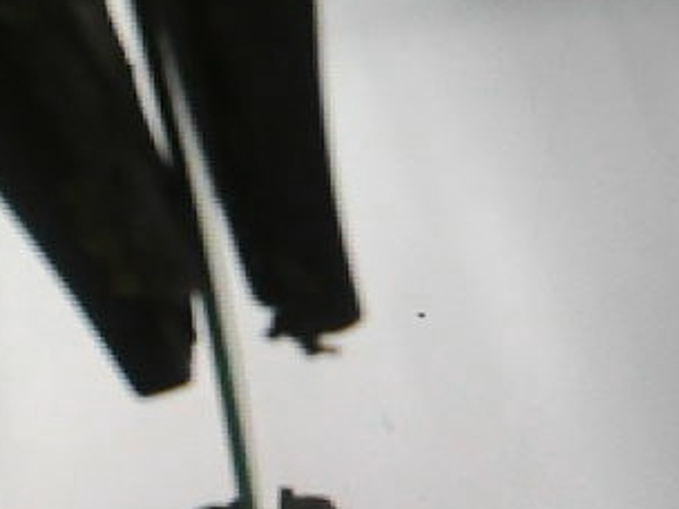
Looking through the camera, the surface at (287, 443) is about 26.2 centimetres away.
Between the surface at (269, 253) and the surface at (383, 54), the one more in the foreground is the surface at (269, 253).
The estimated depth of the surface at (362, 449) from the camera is 26.4 centimetres.
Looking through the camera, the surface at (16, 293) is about 27.3 centimetres away.
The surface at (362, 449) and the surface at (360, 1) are 13.7 centimetres apart.
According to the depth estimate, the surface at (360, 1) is 32.8 centimetres from the camera.
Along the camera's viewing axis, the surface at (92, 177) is 7.0 centimetres out.
